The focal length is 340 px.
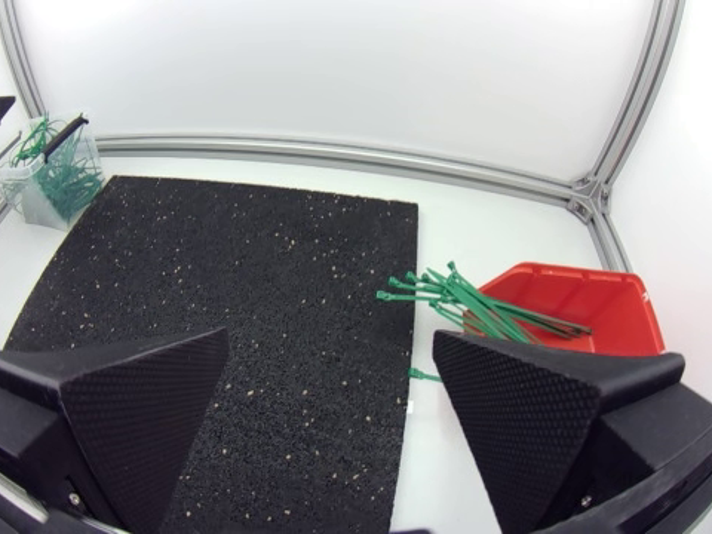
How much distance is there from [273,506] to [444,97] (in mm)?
635

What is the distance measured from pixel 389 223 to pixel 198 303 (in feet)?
0.994

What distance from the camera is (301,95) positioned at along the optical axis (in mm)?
541

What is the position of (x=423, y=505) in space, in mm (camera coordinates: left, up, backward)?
(-57, -193, -219)

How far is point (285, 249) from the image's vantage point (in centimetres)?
46.9

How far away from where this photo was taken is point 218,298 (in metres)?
0.409

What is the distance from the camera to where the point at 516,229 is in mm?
532

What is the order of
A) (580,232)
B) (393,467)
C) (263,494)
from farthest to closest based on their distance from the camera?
(580,232), (393,467), (263,494)

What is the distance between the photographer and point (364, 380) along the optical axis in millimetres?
344

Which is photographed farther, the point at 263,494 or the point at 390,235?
the point at 390,235

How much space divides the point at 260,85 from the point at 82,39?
0.489 meters

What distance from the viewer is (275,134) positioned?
22.20 inches

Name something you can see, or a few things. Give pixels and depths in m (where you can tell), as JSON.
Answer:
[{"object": "mat", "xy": [246, 252], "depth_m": 0.460}, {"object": "red box", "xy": [586, 291]}, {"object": "bin", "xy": [42, 184]}]

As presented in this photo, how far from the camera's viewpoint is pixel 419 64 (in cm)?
51.5

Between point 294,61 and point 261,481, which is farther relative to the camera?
point 294,61

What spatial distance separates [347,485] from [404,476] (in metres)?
0.052

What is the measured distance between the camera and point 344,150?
0.574 meters

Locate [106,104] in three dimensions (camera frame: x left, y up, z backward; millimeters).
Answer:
(522, 338, -503)
